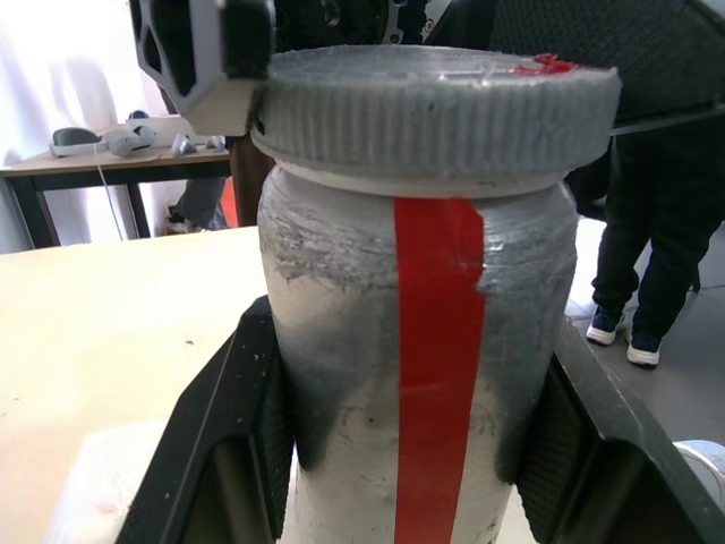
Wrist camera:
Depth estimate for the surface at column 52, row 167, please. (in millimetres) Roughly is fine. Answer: 1021 mm
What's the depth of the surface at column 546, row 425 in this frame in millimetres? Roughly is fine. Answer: 67 mm
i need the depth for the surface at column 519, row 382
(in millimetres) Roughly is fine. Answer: 62 mm
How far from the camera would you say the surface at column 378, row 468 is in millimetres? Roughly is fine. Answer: 67 mm
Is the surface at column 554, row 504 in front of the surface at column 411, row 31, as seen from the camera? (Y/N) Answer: Y
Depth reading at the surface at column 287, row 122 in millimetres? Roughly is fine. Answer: 55 mm
